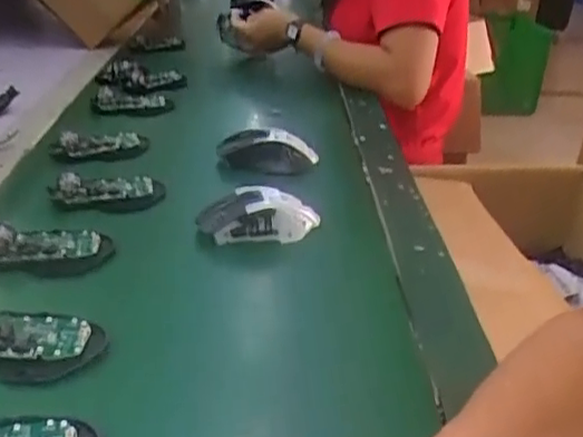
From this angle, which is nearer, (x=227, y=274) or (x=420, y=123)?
(x=227, y=274)

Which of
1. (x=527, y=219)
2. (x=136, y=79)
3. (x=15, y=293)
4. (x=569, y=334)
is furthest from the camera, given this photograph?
(x=136, y=79)

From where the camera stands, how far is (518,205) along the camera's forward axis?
95.2 cm

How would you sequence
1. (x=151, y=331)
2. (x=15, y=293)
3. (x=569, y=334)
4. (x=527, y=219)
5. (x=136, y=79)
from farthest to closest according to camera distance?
1. (x=136, y=79)
2. (x=527, y=219)
3. (x=151, y=331)
4. (x=15, y=293)
5. (x=569, y=334)

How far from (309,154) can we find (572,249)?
1.478ft

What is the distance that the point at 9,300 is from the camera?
1.927ft

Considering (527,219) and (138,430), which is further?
(527,219)

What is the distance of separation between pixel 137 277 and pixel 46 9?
0.790 metres

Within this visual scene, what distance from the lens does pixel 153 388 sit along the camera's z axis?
683 mm

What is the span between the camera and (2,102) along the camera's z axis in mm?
981

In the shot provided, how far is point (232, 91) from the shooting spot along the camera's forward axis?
1.152m

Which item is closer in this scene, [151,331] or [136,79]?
[151,331]

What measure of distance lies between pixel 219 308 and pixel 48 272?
0.158 meters

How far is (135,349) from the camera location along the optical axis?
0.653m

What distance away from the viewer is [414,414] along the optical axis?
2.527 ft

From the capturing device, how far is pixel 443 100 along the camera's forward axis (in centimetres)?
118.5

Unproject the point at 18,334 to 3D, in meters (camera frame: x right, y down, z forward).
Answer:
(-0.195, 0.083, 0.479)

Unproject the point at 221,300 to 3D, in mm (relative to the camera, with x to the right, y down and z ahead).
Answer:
(-65, 76, 632)

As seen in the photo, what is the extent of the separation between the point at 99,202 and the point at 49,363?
251 mm

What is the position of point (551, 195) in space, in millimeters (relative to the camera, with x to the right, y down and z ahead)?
(361, -32, 969)

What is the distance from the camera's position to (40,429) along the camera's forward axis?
0.401 m

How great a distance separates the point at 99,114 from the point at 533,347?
736 mm

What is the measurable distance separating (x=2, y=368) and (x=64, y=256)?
5.62 inches
